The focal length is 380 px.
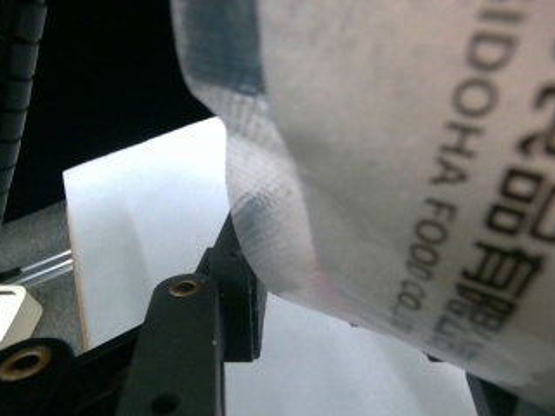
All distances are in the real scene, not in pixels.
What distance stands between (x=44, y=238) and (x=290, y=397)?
128.8cm

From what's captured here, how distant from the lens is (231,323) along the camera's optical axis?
84 millimetres

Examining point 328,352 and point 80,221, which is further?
point 80,221

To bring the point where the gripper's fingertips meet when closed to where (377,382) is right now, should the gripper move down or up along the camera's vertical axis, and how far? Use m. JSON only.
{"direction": "down", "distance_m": 0.071}

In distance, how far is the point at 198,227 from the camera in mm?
243

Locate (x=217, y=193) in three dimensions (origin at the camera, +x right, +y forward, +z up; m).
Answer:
(-0.040, 0.261, 0.010)

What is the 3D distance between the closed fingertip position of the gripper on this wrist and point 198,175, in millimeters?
182

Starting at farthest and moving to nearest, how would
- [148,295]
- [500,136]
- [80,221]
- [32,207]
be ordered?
[32,207], [80,221], [148,295], [500,136]

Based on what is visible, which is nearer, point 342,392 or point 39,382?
point 39,382

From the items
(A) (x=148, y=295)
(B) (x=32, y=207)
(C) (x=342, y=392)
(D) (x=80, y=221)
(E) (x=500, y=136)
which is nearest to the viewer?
(E) (x=500, y=136)

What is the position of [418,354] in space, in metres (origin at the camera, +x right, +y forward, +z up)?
(0.065, 0.169, -0.067)

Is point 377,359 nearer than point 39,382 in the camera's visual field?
No

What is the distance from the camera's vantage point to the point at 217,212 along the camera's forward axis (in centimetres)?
25.0

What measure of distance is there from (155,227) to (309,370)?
0.444 feet

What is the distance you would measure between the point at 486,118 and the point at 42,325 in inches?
48.08

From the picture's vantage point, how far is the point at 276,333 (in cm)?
18.8

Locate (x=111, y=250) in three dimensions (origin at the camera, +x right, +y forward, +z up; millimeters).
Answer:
(-103, 242, -27)

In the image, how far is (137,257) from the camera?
0.770 ft

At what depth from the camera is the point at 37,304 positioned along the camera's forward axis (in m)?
1.04

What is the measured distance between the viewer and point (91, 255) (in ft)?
0.79

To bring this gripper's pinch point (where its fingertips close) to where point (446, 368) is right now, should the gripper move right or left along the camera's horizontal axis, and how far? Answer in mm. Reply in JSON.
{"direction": "right", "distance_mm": 60}

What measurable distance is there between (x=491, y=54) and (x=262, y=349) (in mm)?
171

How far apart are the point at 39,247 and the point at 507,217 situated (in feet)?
4.56

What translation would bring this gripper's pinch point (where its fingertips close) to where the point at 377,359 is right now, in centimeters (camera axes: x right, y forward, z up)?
(3.1, 5.9, -6.4)

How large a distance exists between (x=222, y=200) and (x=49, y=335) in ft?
3.25

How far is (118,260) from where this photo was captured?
0.23m

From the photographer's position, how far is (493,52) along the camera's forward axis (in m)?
0.04
